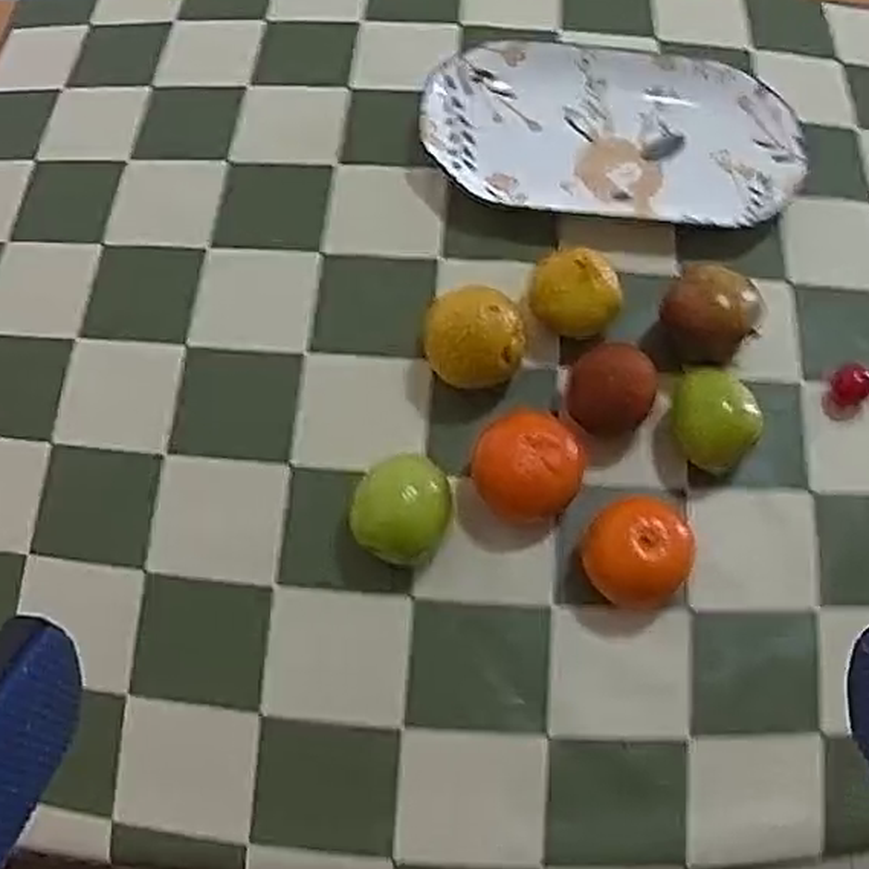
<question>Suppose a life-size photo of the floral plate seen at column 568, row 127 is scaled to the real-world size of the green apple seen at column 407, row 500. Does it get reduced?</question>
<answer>yes</answer>
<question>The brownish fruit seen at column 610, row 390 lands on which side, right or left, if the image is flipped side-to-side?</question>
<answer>left</answer>
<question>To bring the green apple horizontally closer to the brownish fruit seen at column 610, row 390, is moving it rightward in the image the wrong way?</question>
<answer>no</answer>
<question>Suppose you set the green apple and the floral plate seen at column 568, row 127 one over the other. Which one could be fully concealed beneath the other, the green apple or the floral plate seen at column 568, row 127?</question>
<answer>the green apple</answer>
